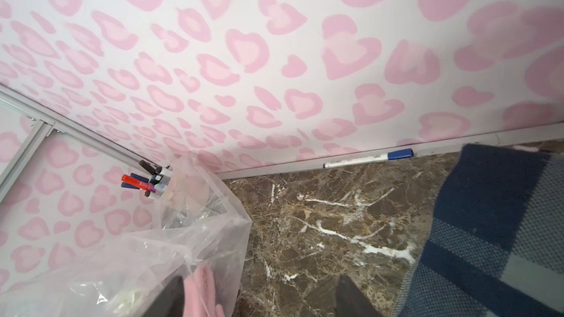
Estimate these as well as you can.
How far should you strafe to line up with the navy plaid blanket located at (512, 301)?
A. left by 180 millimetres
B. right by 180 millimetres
B

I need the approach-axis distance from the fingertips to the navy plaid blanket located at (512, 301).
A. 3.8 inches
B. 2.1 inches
B

